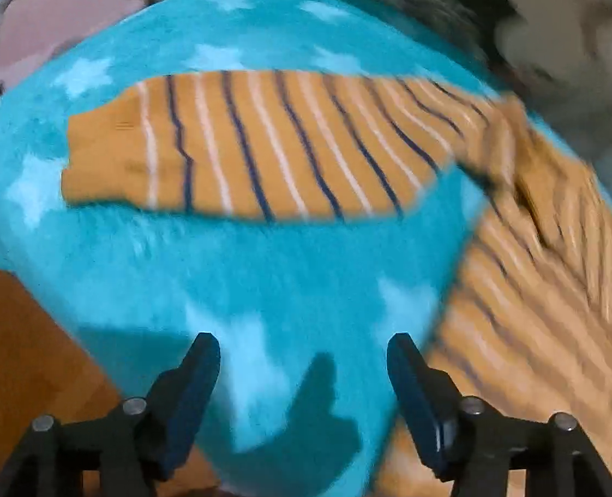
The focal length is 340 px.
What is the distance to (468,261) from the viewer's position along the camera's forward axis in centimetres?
22.7

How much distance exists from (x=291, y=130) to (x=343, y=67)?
12.0 cm

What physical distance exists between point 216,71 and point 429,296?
0.240 meters

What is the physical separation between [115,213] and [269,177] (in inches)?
4.06

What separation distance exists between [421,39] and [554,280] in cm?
34.5

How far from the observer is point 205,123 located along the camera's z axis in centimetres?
22.0

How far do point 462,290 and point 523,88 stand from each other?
0.342m

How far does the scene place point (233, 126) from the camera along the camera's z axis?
0.226 metres

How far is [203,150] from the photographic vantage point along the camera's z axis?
0.212m

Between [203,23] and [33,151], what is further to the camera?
[203,23]

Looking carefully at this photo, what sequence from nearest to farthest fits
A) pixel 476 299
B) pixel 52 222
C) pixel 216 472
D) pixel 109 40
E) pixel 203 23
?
1. pixel 216 472
2. pixel 52 222
3. pixel 476 299
4. pixel 109 40
5. pixel 203 23

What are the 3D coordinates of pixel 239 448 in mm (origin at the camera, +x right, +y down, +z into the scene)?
(-35, 106, 152)

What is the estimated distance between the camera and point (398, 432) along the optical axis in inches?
6.68

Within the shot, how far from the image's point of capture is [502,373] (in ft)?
0.635

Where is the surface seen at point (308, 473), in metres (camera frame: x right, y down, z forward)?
(0.002, 0.123, 0.154)

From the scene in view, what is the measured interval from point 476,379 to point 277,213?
0.168 m

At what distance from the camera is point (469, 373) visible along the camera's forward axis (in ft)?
0.612

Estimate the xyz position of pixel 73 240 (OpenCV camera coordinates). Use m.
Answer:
(-0.144, -0.005, 0.172)

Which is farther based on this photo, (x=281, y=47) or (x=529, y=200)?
(x=281, y=47)

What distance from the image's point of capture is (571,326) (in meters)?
0.230

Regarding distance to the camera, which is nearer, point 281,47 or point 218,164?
point 218,164

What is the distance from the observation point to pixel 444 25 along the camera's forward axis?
12.77 inches

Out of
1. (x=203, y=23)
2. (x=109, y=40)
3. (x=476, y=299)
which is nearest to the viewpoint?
(x=476, y=299)
